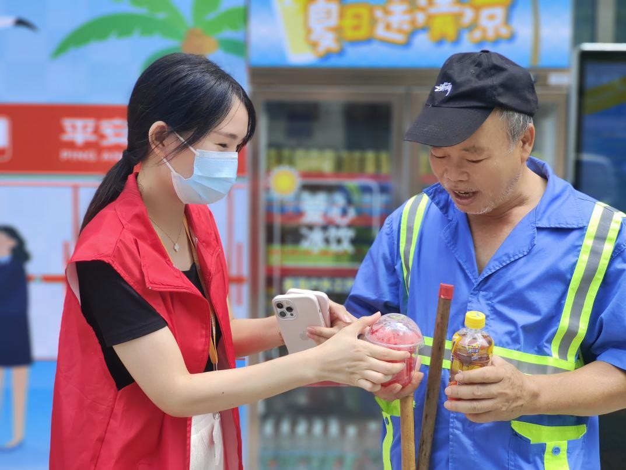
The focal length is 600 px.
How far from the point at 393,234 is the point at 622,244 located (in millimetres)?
527

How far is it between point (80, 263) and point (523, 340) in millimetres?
983

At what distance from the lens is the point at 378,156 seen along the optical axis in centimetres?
360

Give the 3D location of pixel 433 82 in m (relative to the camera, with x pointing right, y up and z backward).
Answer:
(0.64, 0.82, -3.20)

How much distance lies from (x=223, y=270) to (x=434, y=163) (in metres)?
0.65

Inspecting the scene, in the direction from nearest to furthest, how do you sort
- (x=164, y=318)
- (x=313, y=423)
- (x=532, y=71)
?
1. (x=164, y=318)
2. (x=532, y=71)
3. (x=313, y=423)

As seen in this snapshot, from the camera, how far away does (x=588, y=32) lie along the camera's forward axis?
3.24 meters

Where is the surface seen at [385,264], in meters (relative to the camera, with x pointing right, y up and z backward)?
(0.19, -0.08, -1.54)

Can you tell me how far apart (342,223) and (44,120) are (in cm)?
175

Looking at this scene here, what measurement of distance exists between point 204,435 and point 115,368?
0.30 meters

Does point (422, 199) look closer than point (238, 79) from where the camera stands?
Yes

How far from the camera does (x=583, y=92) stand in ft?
10.2

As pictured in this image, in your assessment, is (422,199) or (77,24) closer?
(422,199)

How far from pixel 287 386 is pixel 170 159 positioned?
1.96 ft

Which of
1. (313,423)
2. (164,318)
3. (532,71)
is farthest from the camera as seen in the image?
(313,423)

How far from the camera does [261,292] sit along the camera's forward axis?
336 cm

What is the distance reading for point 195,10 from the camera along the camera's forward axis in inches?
125

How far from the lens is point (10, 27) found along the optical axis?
125 inches

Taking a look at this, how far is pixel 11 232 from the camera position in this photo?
325 centimetres

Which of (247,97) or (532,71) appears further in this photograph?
(532,71)

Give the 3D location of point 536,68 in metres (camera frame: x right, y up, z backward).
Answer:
(1.17, 0.87, -3.13)

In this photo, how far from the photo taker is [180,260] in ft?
5.06

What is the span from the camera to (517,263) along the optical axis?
134cm
